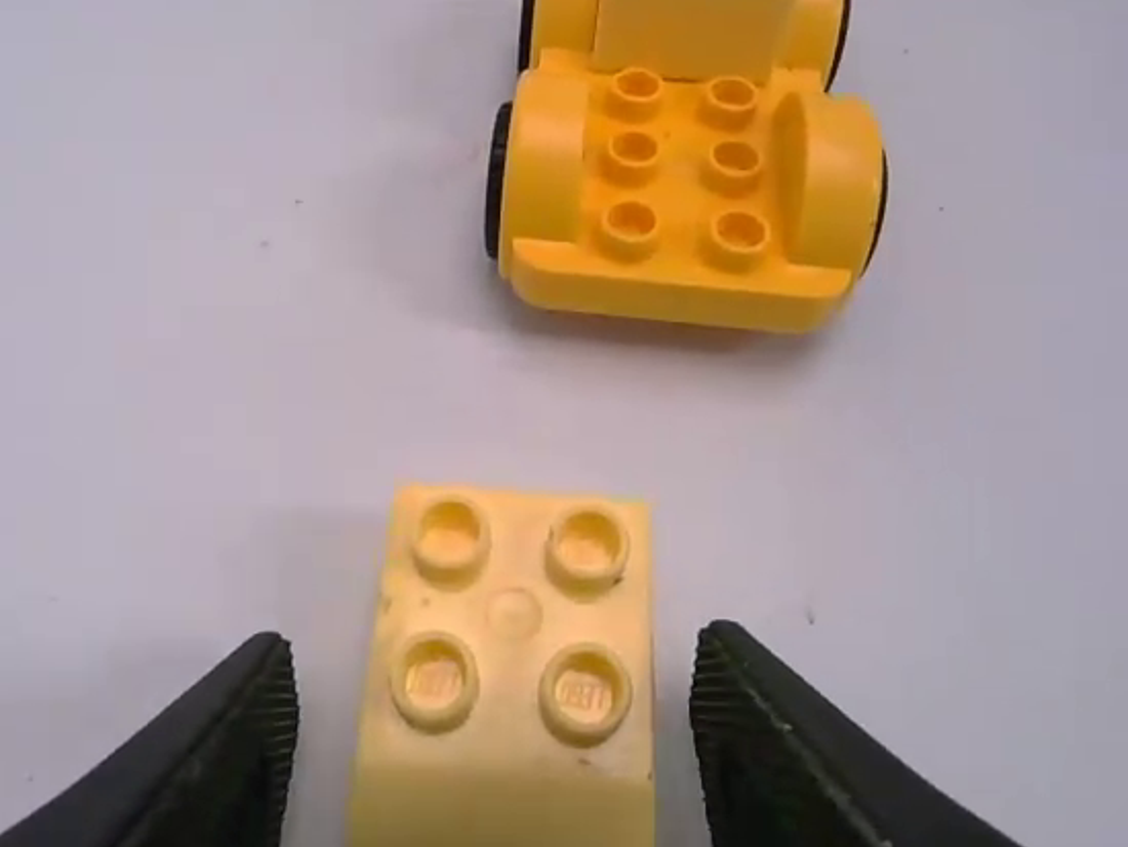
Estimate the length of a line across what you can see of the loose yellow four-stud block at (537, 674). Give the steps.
Physical size: about 3.1 cm
Opposite edges: (368, 674), (653, 674)
Size in the image = 653 - 368 = 285 px
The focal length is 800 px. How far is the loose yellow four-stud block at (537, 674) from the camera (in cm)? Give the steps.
Depth = focal length * physical size / size in the image = 800 * 3.1 / 285 = 8.7 cm
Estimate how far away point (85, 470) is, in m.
0.125
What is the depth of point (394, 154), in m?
0.163
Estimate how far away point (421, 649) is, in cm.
8.7
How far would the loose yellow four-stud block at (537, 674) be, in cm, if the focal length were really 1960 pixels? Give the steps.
Depth = focal length * physical size / size in the image = 1960 * 3.1 / 285 = 21.3 cm
